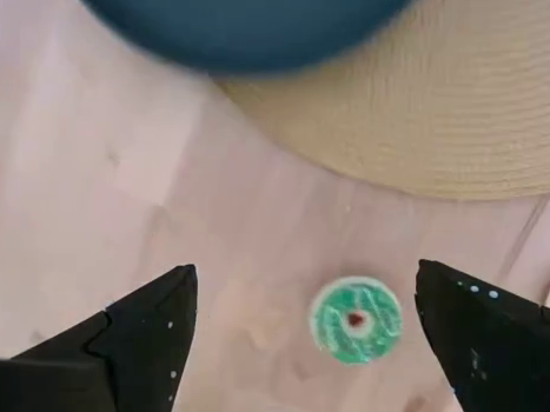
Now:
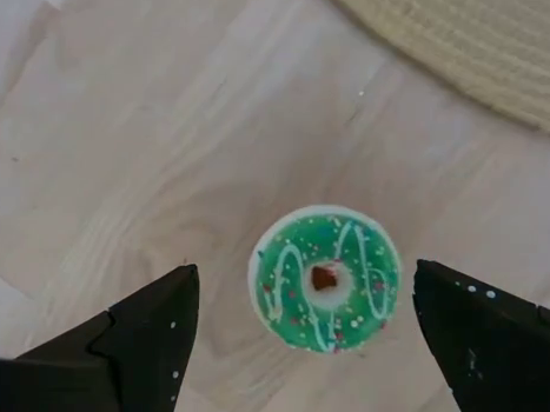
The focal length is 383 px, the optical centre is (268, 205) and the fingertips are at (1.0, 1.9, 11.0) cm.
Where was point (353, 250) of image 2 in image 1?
[367, 302]
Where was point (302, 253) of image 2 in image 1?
[338, 310]
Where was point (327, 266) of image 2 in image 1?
[355, 312]
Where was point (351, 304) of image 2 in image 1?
[374, 331]
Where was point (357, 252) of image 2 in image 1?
[369, 302]
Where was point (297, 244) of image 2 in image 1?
[334, 306]
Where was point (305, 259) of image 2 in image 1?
[341, 313]
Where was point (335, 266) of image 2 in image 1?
[359, 311]
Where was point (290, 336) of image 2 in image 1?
[345, 358]
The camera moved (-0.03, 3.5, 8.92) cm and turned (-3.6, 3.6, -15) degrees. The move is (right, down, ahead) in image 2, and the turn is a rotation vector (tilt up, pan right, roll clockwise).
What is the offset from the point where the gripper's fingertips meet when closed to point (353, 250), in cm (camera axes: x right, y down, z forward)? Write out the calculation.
In image 1: (367, 302)
Lens distortion: small
Corrected for the turn = (367, 302) rotated by (3.6, -3.6, 15) degrees = (316, 295)
Disparity in y = 295 - 250 = 45 px
Pixels from centre = 295 - 205 = 90 px
Depth = (focal length * move down - pixels from centre * move ahead) / disparity = (383 * 3.5 - 90 * 8.92) / 45 = (1340.5 - 802.8) / 45 = 537.7 / 45 = 11.9 cm
Right of the camera = (x - centre x) * depth / focal length = (353 - 268) * 11.9 / 383 = 2.6 cm
Down from the camera = (y - centre y) * depth / focal length = (250 - 205) * 11.9 / 383 = 1.4 cm
Offset = (right, down, depth) - fingertips = (2.6, 1.4, 11.9) - (1.0, 1.9, 11.0) = (1.6, -0.5, 0.9) cm
Between the fingers? maybe
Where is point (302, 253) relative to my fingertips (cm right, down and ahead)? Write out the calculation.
In image 1: (338, 310)
Lens distortion: small
Corrected for the turn = (338, 310) rotated by (3.6, -3.6, 15) degrees = (287, 295)
Disparity in y = 295 - 253 = 42 px
Pixels from centre = 295 - 205 = 90 px
Depth = (focal length * move down - pixels from centre * move ahead) / disparity = (383 * 3.5 - 90 * 8.92) / 42 = (1340.5 - 802.8) / 42 = 537.7 / 42 = 12.8 cm
Right of the camera = (x - centre x) * depth / focal length = (302 - 268) * 12.8 / 383 = 1.1 cm
Down from the camera = (y - centre y) * depth / focal length = (253 - 205) * 12.8 / 383 = 1.6 cm
Offset = (right, down, depth) - fingertips = (1.1, 1.6, 12.8) - (1.0, 1.9, 11.0) = (0.1, -0.3, 1.8) cm
Between the fingers? no
